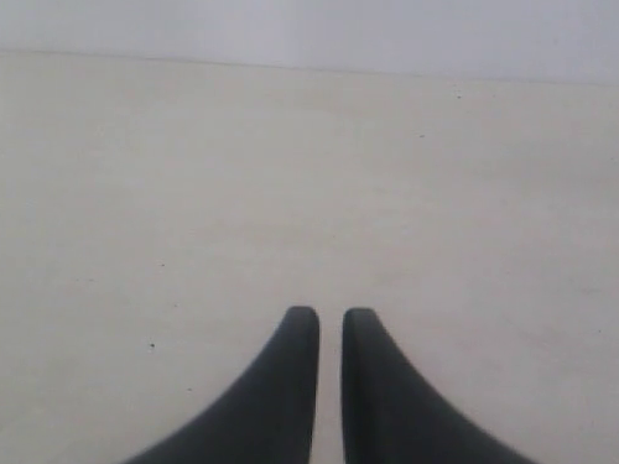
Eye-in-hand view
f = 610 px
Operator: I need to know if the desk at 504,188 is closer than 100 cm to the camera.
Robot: Yes.
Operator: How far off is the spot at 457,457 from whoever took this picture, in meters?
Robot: 0.067
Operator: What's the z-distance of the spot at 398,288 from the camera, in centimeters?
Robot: 38.1
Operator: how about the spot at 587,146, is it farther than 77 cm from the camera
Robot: No.
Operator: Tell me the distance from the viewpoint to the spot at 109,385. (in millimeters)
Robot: 327
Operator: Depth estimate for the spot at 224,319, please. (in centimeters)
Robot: 36.2
